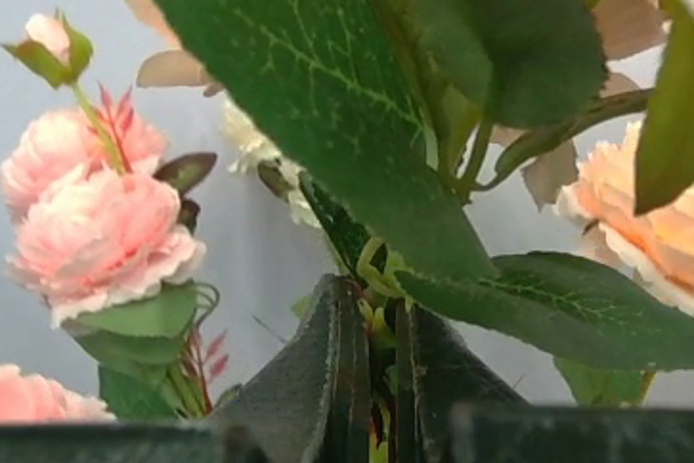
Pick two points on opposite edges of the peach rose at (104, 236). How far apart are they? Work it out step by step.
Actual size ≈ 6.7 cm
Edge pixels: (12, 274), (178, 206)
Size in the image = √((178 − 12)² + (274 − 206)²) = 179 px
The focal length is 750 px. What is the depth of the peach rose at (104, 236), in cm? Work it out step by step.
Distance from the camera = focal length × actual size ÷ size in the image = 750 × 6.7 ÷ 179 = 28.1 cm
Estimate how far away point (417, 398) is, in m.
0.088
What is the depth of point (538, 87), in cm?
9.6
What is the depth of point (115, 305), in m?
0.284
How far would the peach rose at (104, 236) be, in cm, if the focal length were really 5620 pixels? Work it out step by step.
Distance from the camera = focal length × actual size ÷ size in the image = 5620 × 6.7 ÷ 179 = 210.4 cm
